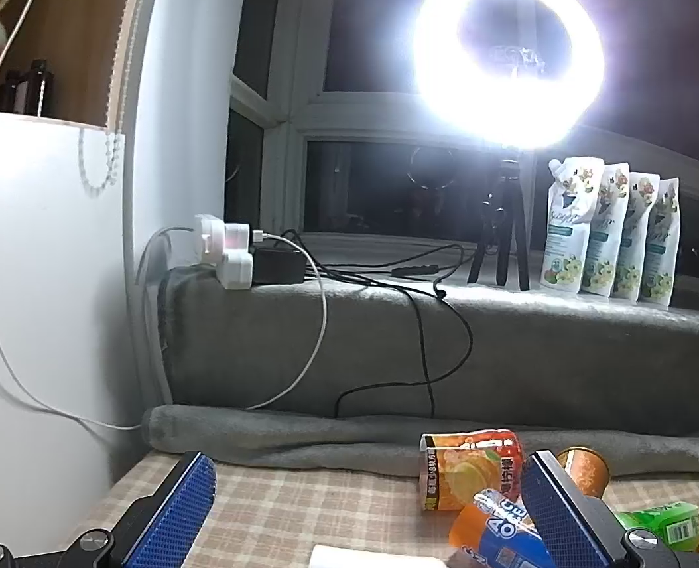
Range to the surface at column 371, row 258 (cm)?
118.1 centimeters
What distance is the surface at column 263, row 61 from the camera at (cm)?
104.3 centimeters
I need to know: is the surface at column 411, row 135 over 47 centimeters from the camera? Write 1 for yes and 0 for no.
1
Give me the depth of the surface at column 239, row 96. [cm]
80.7 centimeters
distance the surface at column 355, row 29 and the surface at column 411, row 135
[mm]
392 millimeters
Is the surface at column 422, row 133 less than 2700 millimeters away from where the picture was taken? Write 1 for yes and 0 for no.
1
